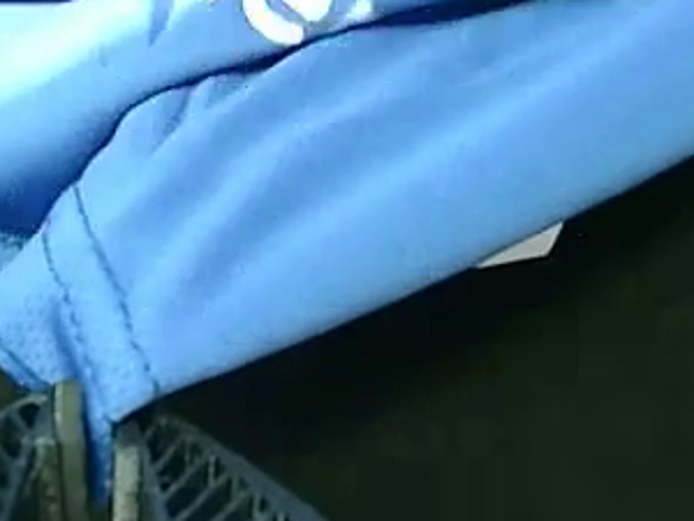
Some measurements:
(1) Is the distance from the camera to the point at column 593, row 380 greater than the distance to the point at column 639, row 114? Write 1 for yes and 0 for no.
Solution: 1
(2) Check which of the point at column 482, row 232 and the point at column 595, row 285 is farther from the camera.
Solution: the point at column 595, row 285
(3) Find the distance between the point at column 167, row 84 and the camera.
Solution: 16.3 centimeters
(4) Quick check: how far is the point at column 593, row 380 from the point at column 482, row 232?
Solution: 6.2 centimeters
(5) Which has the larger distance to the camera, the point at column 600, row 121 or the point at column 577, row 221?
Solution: the point at column 577, row 221
